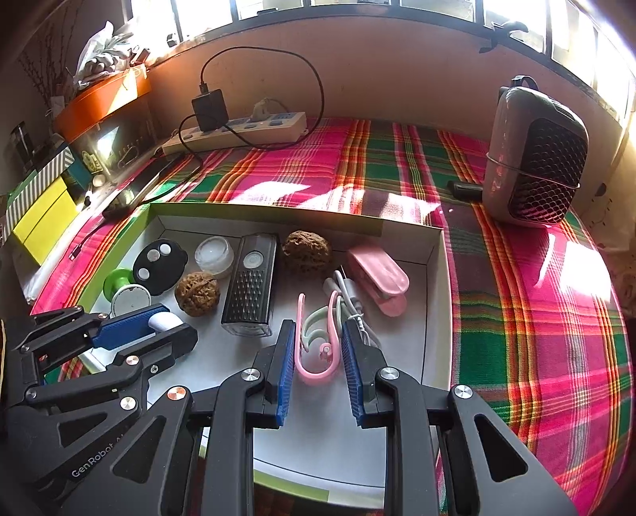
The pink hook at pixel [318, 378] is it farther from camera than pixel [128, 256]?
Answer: no
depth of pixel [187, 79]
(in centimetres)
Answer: 34.3 centimetres
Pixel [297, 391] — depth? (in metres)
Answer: 0.117 metres
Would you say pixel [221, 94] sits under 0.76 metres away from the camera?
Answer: yes
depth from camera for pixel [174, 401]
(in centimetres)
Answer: 6.1 centimetres
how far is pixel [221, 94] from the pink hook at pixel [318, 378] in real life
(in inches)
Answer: 16.5 inches
